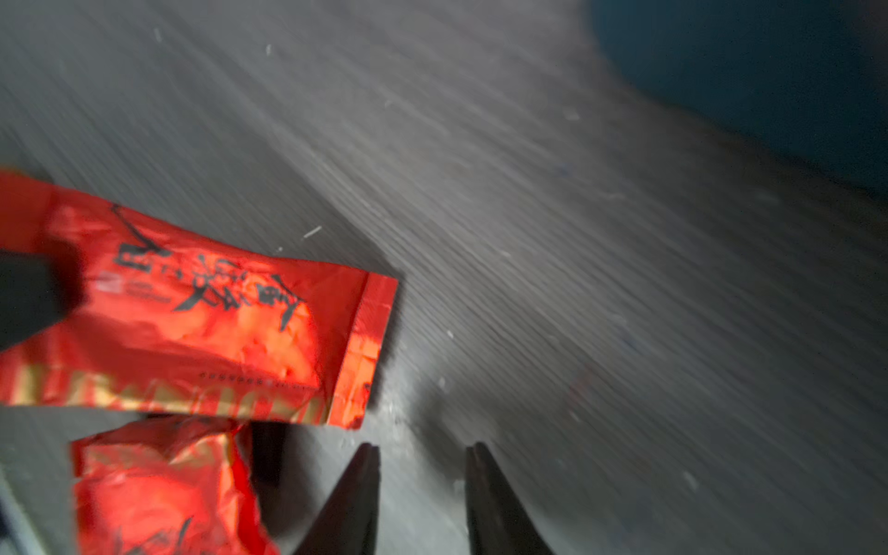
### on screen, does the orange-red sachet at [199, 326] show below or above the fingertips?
Above

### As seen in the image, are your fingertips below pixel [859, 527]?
Nope

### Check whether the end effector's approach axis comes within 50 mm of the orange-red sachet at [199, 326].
Nope

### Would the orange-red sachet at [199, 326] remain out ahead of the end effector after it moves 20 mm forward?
Nope

